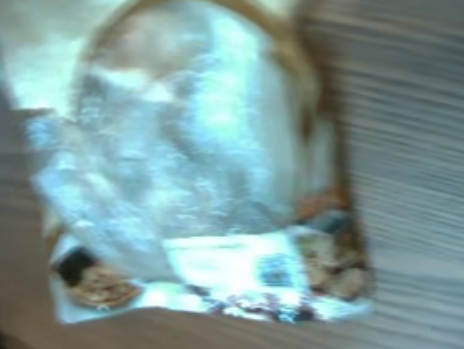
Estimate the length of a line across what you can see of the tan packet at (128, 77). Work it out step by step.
Actual span ≈ 11.2 cm
Endpoints: (5, 90), (306, 59)
Apparent span = √((306 − 5)² + (90 − 59)²) = 303 px
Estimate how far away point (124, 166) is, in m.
0.197
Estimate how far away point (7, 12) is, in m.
0.190
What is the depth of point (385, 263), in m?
0.222
